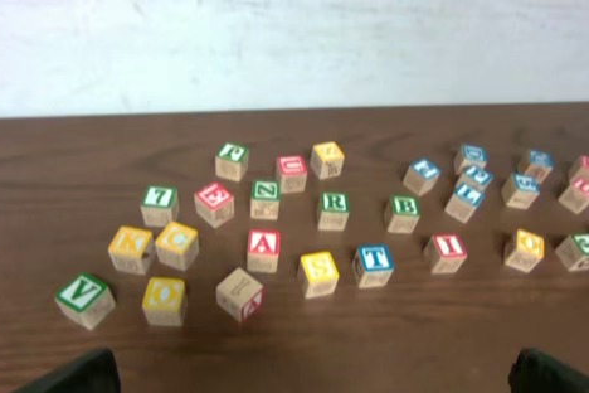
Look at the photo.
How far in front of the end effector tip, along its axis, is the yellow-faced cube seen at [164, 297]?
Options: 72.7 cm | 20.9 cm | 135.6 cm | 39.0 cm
20.9 cm

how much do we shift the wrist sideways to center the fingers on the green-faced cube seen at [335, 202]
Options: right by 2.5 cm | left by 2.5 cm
right by 2.5 cm

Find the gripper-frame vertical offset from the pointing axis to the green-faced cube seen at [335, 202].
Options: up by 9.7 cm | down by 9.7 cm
down by 9.7 cm

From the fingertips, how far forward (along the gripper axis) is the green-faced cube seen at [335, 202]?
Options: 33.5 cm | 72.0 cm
33.5 cm

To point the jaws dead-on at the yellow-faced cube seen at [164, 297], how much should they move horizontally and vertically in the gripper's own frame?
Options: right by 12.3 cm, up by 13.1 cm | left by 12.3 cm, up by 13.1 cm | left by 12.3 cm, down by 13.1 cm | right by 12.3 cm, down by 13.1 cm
left by 12.3 cm, down by 13.1 cm

